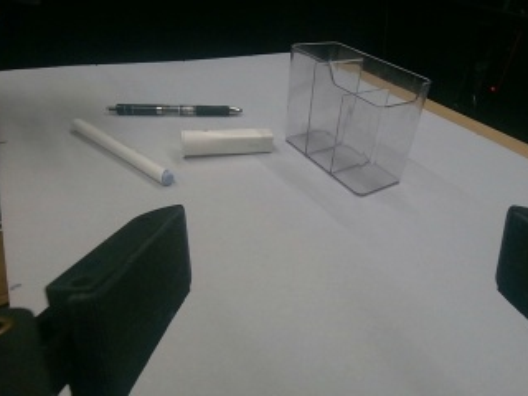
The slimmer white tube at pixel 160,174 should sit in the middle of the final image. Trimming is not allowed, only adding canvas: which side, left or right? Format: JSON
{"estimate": "left"}
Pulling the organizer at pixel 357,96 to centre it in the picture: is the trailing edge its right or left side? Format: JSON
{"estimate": "right"}
